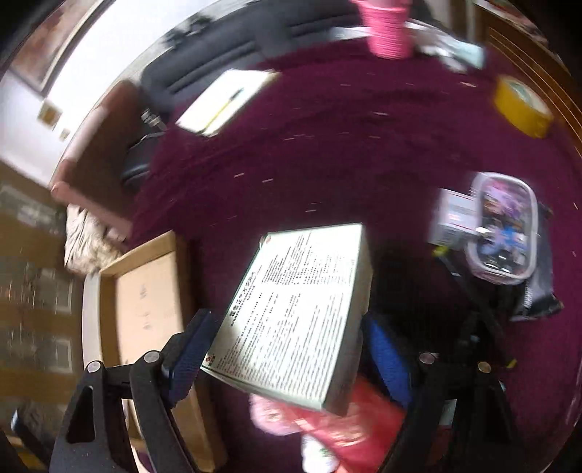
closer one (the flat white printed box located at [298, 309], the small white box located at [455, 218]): the flat white printed box
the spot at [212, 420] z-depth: 0.195 m
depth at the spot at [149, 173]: 0.391 m
